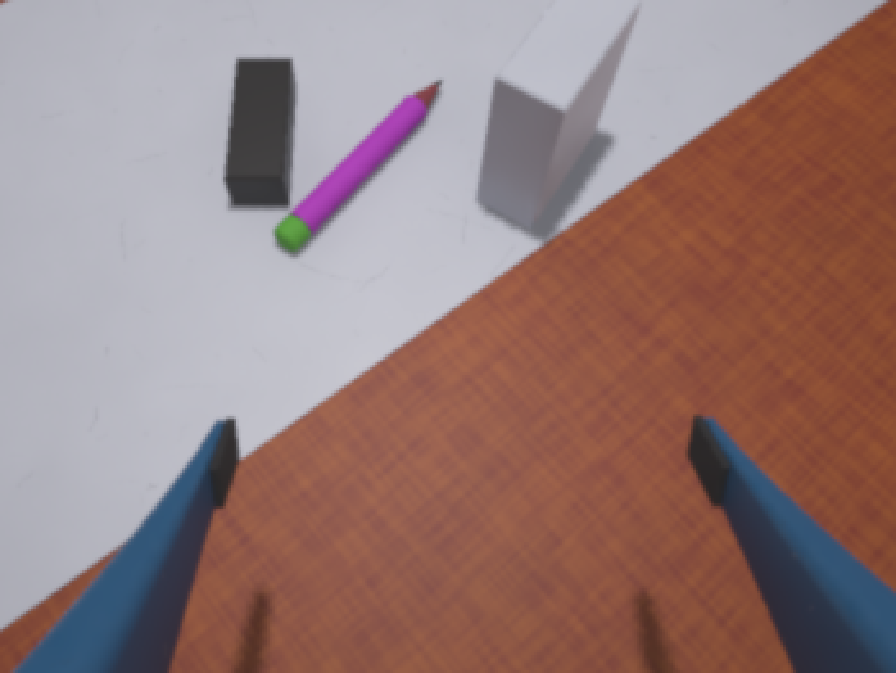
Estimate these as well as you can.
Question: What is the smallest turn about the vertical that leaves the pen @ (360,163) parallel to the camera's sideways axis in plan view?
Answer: 53 deg

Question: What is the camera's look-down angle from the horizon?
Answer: 67 deg

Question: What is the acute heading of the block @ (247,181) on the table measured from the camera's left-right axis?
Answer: 88 deg

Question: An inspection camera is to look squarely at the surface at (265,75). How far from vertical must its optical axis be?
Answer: 0 deg

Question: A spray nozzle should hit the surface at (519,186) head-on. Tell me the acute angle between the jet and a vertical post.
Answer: 90 deg

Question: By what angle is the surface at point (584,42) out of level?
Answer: 0 deg

